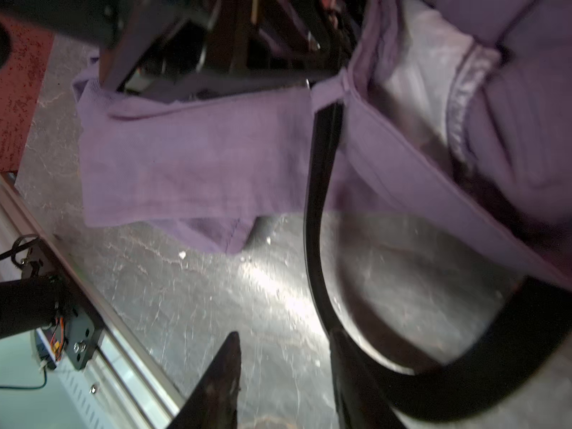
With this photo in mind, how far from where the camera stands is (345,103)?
5.07 inches

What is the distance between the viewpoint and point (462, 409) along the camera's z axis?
0.135 meters

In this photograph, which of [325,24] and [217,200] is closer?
[325,24]

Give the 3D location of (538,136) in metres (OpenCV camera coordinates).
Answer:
(0.101, -0.029, 0.097)

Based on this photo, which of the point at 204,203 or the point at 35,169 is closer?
the point at 204,203

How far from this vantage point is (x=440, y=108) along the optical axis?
11.9 centimetres

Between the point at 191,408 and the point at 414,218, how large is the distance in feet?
0.513

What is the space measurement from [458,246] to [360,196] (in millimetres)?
67

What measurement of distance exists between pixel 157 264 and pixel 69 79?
1.093 ft

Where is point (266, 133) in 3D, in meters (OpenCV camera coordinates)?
(-0.014, -0.056, 0.177)

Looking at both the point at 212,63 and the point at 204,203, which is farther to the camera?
the point at 204,203

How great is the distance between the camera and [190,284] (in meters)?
0.246

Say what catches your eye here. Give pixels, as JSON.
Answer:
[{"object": "black belt", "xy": [311, 229]}]

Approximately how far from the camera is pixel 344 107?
132 mm

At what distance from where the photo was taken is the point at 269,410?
20.2cm

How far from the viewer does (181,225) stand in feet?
0.684

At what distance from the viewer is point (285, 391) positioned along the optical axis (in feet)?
0.646

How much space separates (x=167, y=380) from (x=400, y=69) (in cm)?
32.7
